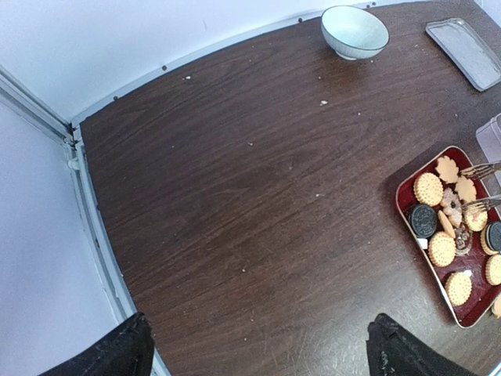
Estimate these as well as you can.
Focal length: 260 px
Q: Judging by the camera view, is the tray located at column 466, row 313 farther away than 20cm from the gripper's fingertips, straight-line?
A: yep
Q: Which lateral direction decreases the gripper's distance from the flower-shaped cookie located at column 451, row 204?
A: right
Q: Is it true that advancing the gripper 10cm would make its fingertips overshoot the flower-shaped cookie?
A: nope
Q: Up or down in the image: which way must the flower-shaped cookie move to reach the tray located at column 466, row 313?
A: down
